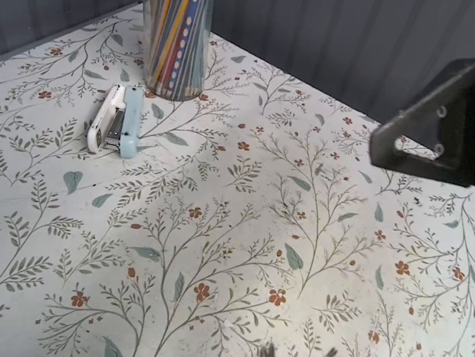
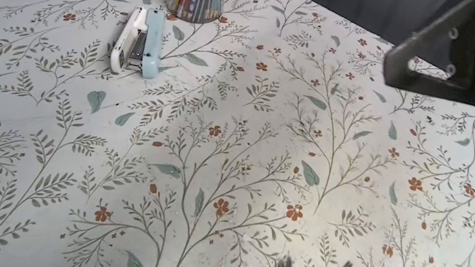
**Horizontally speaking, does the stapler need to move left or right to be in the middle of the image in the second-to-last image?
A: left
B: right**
B

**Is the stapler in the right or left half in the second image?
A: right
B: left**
B

